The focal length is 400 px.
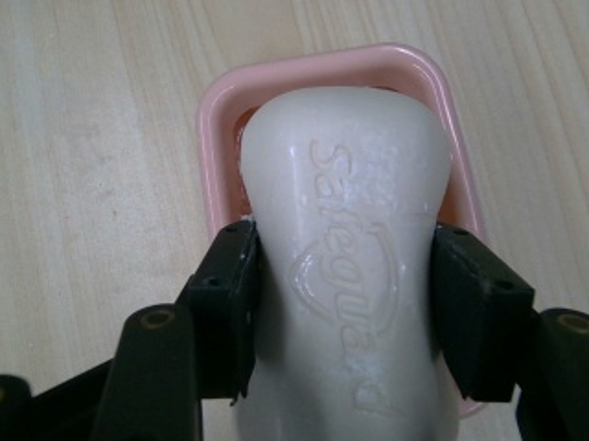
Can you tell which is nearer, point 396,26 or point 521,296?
point 521,296

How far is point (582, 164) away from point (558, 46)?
0.051 m

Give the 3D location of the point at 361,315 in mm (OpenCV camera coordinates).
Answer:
(13, 18, 77)

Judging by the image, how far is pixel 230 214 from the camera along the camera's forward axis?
128 mm

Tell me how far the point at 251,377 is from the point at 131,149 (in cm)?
11.7

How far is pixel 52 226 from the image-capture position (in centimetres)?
16.1

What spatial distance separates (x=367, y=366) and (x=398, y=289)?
0.052ft

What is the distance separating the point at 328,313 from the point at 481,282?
28mm

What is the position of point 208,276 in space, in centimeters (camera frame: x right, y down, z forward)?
(-1.5, 1.0, 7.2)

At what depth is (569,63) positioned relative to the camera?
0.163 meters

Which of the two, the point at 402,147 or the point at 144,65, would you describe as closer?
the point at 402,147

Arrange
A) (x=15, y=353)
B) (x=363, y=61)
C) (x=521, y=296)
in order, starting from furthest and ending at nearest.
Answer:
1. (x=15, y=353)
2. (x=363, y=61)
3. (x=521, y=296)

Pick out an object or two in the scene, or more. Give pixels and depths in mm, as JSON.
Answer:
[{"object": "white soap bar", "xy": [345, 267], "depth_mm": 78}]

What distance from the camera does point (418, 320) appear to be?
0.080 m

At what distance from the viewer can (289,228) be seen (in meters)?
0.081

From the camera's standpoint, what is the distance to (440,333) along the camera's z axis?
0.272 feet

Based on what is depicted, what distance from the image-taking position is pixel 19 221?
0.532 feet

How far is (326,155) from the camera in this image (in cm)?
8.1
